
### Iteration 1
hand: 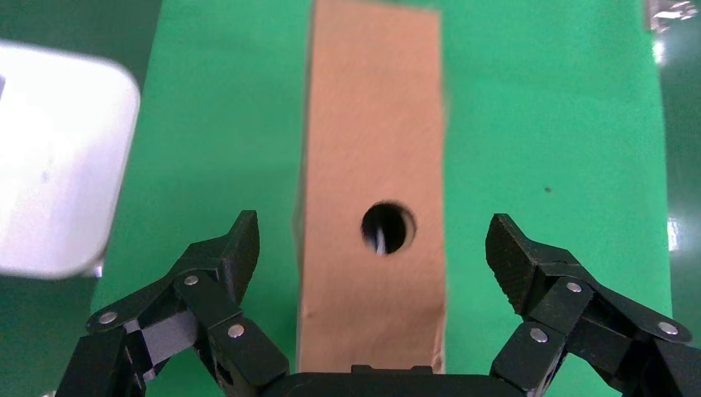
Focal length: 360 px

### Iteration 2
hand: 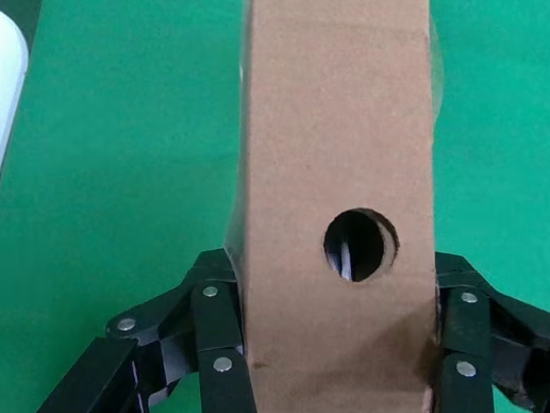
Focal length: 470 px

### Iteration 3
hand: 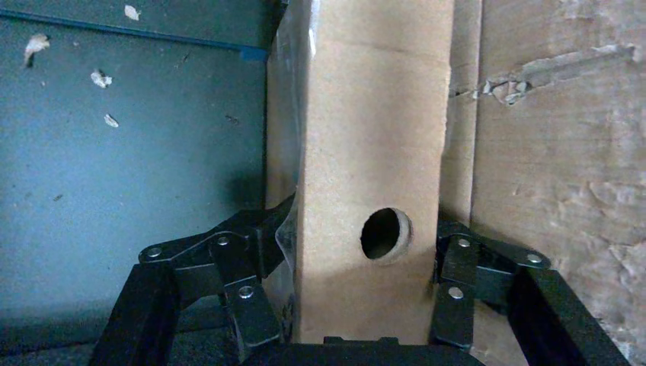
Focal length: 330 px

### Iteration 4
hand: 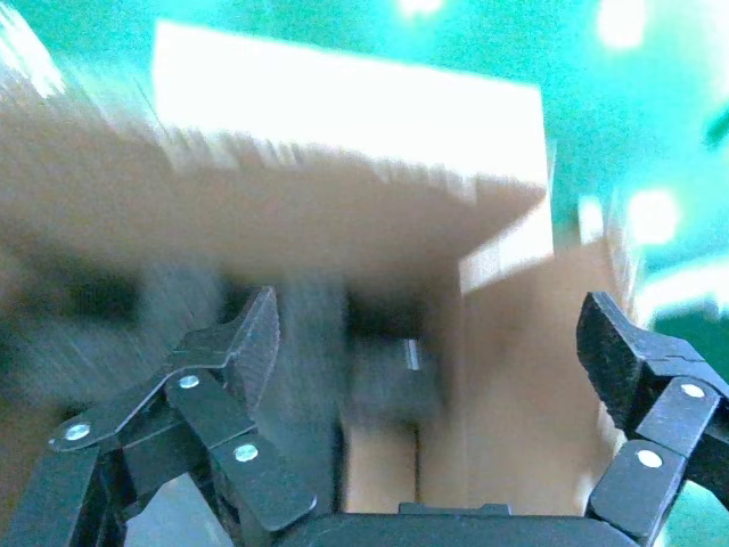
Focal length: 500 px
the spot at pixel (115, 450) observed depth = 9.3 centimeters
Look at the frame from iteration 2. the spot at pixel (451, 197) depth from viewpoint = 36.0 centimeters
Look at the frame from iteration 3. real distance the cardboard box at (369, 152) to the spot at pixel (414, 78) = 2.8 centimeters
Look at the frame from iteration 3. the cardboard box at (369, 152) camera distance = 10.5 centimeters
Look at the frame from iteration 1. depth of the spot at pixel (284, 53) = 37.9 centimeters
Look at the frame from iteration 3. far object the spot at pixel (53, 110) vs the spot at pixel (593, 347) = the spot at pixel (53, 110)
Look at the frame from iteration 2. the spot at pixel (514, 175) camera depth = 36.2 centimeters
